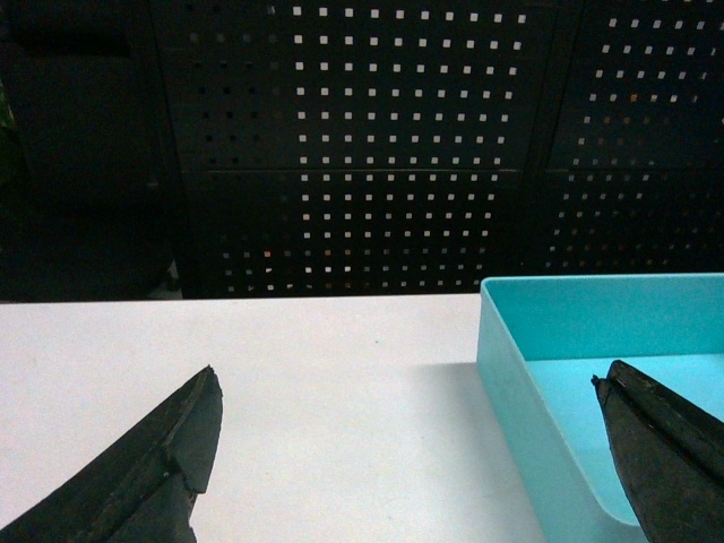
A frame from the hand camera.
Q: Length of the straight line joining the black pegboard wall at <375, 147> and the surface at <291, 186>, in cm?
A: Approx. 15 cm.
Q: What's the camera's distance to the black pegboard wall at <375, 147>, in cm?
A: Approx. 75 cm.
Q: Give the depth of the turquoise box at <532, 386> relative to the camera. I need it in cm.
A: Approx. 32 cm.
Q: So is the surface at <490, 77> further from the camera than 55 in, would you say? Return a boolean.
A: False
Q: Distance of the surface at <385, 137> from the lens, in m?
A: Approx. 0.74 m.
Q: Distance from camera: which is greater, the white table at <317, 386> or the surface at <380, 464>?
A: The white table at <317, 386>.
